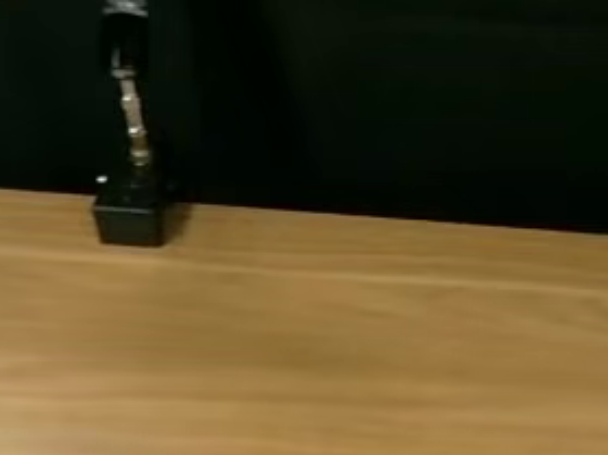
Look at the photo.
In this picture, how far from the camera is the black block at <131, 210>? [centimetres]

~58.3 centimetres

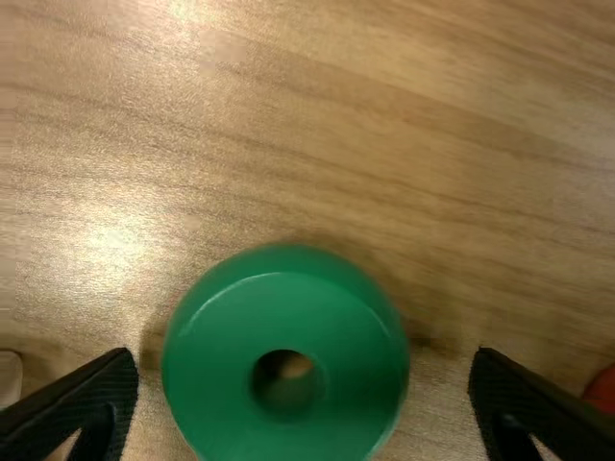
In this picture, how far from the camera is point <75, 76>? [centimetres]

~9.2 centimetres

